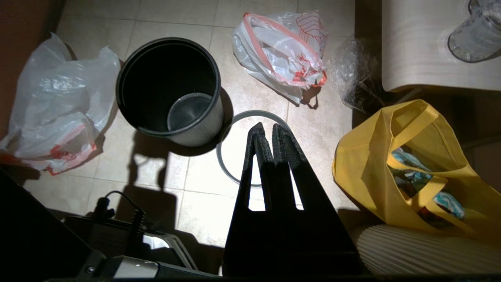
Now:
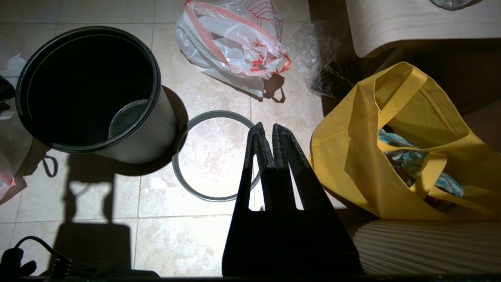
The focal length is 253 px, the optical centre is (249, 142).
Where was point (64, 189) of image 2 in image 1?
[129, 159]
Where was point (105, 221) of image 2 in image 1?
[158, 188]
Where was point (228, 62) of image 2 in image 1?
[274, 70]
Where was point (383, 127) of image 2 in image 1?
[401, 148]
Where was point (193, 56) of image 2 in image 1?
[244, 60]
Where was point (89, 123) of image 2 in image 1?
[156, 109]
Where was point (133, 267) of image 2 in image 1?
[176, 227]
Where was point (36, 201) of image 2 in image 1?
[109, 164]
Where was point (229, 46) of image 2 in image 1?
[276, 55]
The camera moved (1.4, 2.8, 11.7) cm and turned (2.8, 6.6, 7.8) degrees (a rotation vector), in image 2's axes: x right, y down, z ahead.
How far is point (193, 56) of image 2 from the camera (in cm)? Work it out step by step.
Match in image 1: (244, 60)
Lens distortion: small
With the camera's turn undone = (244, 60) rotated by (-2.8, -6.6, -7.8) degrees = (205, 76)
Parallax in y = 76 - 56 = 20 px
Pixels from centre = 76 - 142 = -66 px
Depth = (focal length * move down - pixels from centre * move ahead) / parallax = (253 * 2.8 - (-66) * 11.7) / 20 = (708.4 - (-772.2)) / 20 = 1480.6 / 20 = 74.0 cm
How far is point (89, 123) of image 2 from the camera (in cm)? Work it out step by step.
Match in image 1: (156, 109)
Lens distortion: small
With the camera's turn undone = (156, 109) rotated by (-2.8, -6.6, -7.8) degrees = (119, 136)
Parallax in x = 119 - 89 = 30 px
Pixels from centre = 119 - 249 = -130 px
Depth = (focal length * move right - pixels from centre * move ahead) / parallax = (253 * 1.4 - (-130) * 11.7) / 30 = (354.2 - (-1521)) / 30 = 1875.2 / 30 = 62.5 cm
